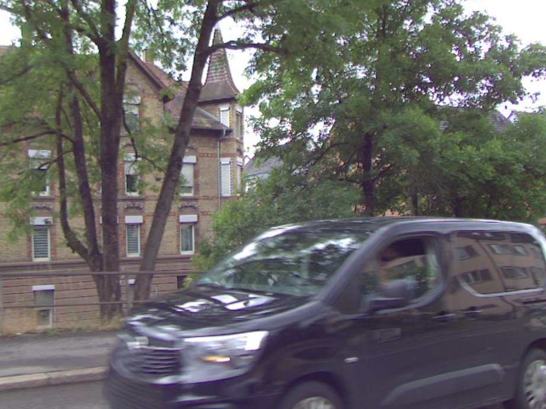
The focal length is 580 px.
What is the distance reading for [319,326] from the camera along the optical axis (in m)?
4.08

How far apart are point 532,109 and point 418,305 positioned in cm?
1945

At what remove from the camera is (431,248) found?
5517 mm

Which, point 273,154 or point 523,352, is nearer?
point 523,352

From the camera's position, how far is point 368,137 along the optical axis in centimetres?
1903

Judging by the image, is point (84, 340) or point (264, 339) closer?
point (264, 339)

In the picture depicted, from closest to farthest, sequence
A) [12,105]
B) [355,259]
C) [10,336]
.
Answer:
[355,259]
[10,336]
[12,105]

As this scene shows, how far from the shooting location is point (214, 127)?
33.6m

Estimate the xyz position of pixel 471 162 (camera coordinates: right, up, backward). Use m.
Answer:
(4.67, 0.95, -15.17)

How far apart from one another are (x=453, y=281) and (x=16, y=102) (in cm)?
991

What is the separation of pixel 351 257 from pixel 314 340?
8.22 feet

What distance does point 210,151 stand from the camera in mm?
33406

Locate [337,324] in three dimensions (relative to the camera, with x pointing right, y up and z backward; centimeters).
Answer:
(43, -80, -413)

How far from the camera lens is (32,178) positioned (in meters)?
12.8

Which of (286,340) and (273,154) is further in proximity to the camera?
(273,154)

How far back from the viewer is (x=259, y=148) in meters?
20.2

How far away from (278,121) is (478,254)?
13.8 metres

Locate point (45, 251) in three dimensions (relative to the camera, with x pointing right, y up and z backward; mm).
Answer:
(-11388, -2242, -27652)

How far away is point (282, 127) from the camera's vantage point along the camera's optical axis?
62.8ft

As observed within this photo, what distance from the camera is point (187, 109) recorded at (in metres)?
12.3

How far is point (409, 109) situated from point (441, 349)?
10.8 metres

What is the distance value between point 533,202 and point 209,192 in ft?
60.2

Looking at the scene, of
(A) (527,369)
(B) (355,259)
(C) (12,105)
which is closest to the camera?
(A) (527,369)
